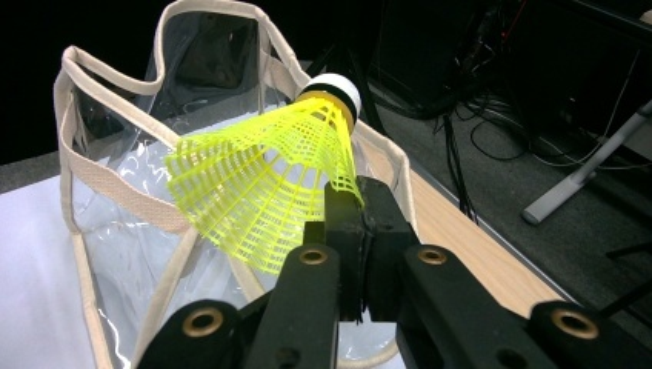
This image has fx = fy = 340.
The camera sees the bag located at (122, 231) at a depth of 14 in.
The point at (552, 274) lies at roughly 45 in from the camera.
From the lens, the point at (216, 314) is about 2 in away.
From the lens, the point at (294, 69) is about 9 in away.
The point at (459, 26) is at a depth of 52 in.
